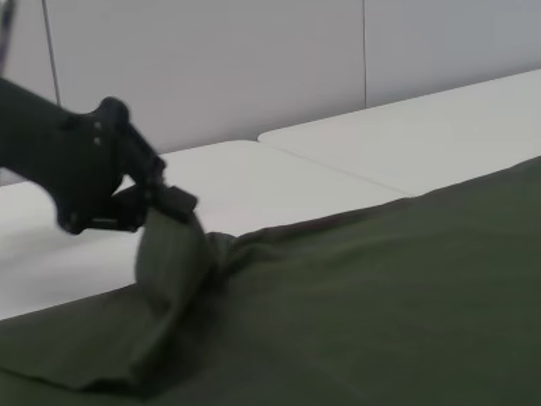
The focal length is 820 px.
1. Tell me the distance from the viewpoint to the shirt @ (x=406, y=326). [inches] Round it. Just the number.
18
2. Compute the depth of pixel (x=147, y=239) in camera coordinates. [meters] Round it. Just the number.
0.50
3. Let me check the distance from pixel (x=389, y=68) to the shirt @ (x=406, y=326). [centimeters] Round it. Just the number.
61
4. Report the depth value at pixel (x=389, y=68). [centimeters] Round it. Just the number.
101
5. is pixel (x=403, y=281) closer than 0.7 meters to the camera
yep
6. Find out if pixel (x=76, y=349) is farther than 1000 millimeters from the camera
nope
